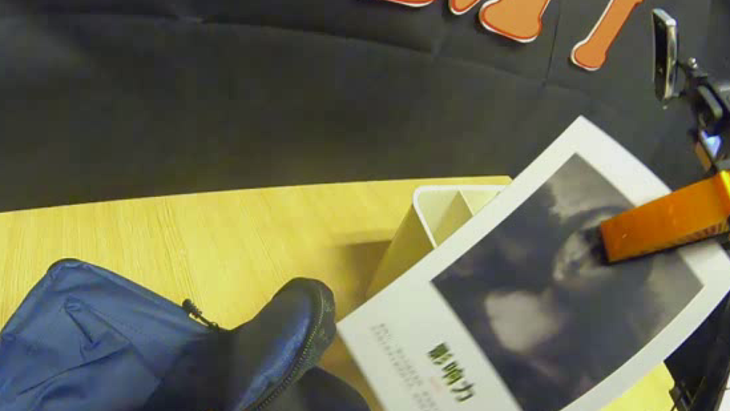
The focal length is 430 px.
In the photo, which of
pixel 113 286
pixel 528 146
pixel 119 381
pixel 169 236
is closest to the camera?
pixel 119 381

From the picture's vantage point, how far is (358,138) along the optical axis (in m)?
0.688

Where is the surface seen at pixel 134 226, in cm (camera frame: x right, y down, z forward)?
(-33.0, 3.1, 55.0)

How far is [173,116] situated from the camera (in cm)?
49.6

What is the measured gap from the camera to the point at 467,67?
646 millimetres

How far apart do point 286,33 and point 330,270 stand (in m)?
0.372

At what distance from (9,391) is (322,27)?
0.548 meters

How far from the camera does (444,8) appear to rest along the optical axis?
1.711 ft

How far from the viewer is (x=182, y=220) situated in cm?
59.1

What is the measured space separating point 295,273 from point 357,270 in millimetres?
97

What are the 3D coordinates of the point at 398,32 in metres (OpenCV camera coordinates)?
(0.062, -0.259, 0.533)

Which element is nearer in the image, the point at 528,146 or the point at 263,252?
the point at 263,252

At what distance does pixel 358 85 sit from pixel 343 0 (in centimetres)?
15.7

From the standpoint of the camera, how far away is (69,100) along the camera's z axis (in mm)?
398

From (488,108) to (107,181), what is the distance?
2.168ft

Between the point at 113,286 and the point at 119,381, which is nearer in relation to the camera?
the point at 119,381

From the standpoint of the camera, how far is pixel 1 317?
0.361m

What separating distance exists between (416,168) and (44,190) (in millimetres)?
653

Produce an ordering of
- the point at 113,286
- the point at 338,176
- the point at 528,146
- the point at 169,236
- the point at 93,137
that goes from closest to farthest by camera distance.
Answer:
1. the point at 113,286
2. the point at 93,137
3. the point at 169,236
4. the point at 338,176
5. the point at 528,146

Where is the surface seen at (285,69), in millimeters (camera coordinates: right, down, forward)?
(-90, -197, 515)

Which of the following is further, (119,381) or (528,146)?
(528,146)

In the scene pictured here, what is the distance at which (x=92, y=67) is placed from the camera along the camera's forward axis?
0.384 m

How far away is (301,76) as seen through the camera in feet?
1.757
